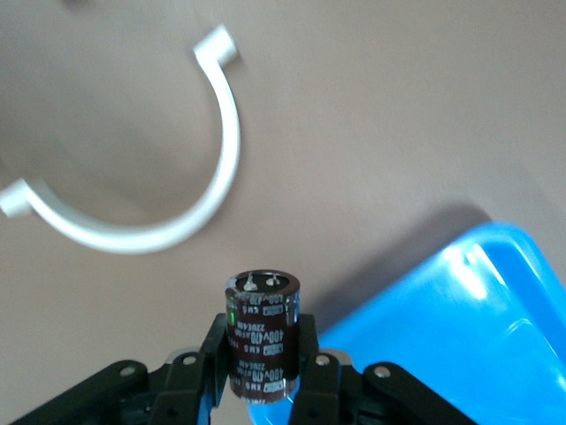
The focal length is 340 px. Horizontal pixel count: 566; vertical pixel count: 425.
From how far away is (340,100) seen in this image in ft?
0.826

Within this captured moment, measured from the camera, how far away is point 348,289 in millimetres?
288

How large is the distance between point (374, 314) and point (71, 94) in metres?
0.274

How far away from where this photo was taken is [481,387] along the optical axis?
0.312 metres

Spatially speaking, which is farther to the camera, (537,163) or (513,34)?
(537,163)

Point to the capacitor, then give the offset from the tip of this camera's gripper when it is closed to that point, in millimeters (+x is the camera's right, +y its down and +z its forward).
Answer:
(262, 335), offset (1, -16, -31)

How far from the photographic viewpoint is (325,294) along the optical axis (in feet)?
0.945

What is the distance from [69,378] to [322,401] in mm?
305

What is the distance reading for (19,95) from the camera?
0.798 ft

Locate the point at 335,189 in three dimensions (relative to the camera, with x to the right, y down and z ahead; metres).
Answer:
(0.039, -0.021, 0.267)

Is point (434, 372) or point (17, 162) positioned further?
point (434, 372)

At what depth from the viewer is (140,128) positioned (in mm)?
252

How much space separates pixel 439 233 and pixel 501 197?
0.057 metres

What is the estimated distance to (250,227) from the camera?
27.2cm

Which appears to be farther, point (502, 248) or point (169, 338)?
point (169, 338)

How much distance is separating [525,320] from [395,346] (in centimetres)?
11.7

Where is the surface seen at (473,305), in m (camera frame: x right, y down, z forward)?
(0.161, 0.077, 0.292)

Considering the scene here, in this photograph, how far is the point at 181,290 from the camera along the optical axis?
0.929ft
